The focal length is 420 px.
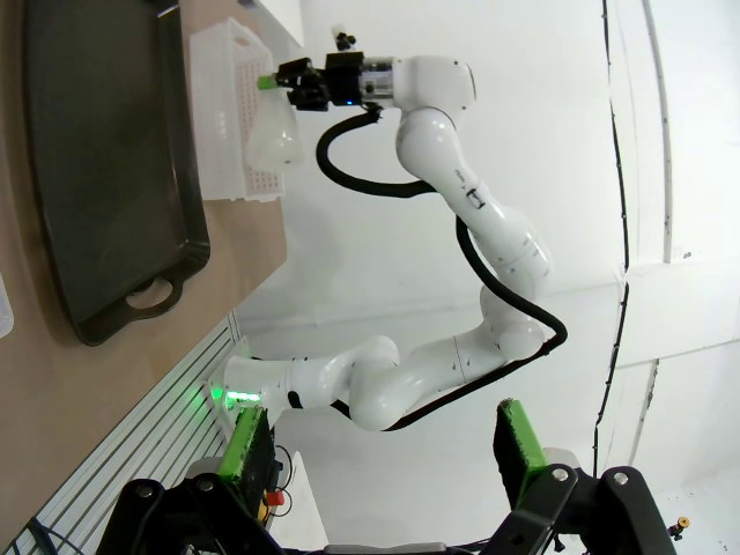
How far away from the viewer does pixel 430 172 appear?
618 mm

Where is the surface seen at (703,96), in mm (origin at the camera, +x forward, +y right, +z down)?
(1457, 1674, -935)

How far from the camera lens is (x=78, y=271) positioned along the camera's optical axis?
32.0 cm

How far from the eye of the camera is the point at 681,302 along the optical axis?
5.757ft

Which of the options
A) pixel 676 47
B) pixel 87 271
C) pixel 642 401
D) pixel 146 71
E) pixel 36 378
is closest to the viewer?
pixel 36 378

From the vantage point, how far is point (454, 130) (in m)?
0.612

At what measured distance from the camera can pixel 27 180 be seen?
0.254 m

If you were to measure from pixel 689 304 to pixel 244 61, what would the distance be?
2.267 metres

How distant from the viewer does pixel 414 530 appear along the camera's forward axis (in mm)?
2109

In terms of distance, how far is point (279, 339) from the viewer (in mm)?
1823

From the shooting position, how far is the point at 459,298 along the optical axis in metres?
1.786

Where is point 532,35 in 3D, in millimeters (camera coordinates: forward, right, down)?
(1444, 680, -1034)

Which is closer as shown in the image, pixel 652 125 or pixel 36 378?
pixel 36 378

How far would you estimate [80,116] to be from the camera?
1.039 ft

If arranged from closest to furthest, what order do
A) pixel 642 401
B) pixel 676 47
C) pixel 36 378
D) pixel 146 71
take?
pixel 36 378, pixel 146 71, pixel 676 47, pixel 642 401

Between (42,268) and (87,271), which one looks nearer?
(42,268)

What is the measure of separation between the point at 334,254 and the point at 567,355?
1.187m

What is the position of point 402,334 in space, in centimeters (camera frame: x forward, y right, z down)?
(183.5, 14.7, 22.8)

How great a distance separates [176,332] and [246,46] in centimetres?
54.4

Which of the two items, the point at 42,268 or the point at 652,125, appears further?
the point at 652,125

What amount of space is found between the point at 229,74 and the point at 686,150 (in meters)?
2.044

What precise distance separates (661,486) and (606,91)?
2.558m

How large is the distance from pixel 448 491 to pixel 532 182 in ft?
5.284
